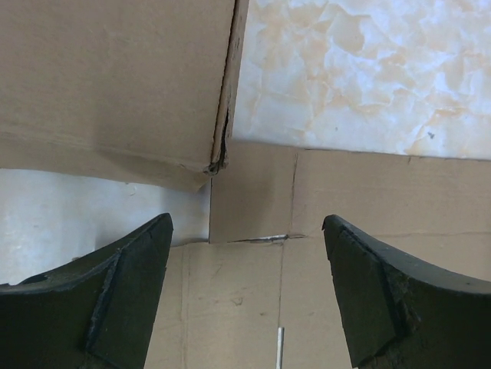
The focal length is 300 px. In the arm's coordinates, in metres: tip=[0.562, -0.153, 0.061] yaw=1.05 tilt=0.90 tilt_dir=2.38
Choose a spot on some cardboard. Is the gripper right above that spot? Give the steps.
Cardboard: at (118, 88)
Spot straight below the gripper: (234, 215)
Offset right in the image: about -0.056 m
Offset up in the image: about 0.054 m
Image right, in the arm's axes = (cos(yaw), sin(yaw)) = (cos(1.05), sin(1.05)) = (0.498, 0.867)
Image up, in the arm's axes = (-sin(yaw), cos(yaw)) = (-0.867, 0.498)
Move = offset right * image right + offset up * image up = -0.056 * (0.498, 0.867) + 0.054 * (-0.867, 0.498) = (-0.075, -0.022) m
New position = tip + move = (0.562, -0.153) + (-0.075, -0.022) = (0.487, -0.175) m
Length of the move = sqrt((-0.075)^2 + (-0.022)^2) = 0.078 m
Lined up (within 0.02 m)? 0.078 >= 0.02, so no
